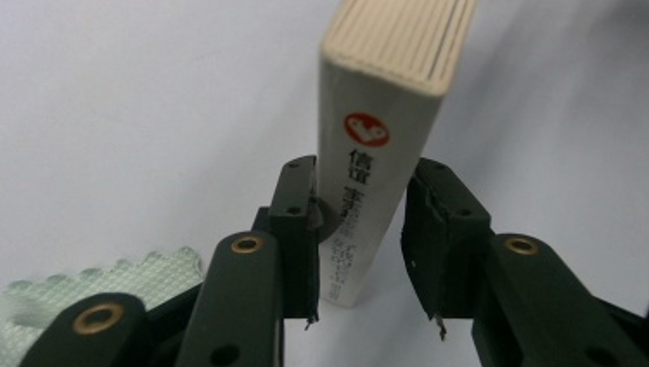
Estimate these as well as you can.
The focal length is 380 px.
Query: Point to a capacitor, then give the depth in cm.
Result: No capacitor in view, so I can't say.
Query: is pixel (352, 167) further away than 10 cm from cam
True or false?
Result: false
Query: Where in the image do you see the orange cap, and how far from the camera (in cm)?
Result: I'd need a view that shows the orange cap, and this one doesn't.
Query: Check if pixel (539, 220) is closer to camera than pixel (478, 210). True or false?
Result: false
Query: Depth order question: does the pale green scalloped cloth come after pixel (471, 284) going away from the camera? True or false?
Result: true
